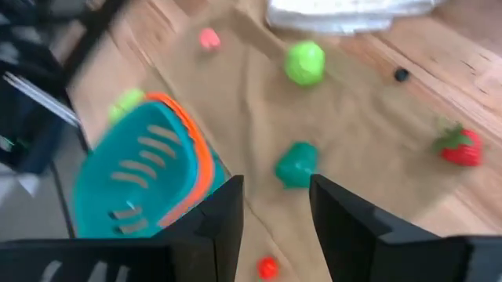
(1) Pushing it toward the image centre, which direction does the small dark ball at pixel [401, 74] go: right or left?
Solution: Left.
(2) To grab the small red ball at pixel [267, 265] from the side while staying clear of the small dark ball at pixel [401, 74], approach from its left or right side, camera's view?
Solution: Left.
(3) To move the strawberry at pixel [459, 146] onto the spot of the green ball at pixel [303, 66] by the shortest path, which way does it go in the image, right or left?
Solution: Left.
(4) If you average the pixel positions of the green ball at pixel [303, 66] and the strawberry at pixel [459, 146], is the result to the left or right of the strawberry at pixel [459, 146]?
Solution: Left.
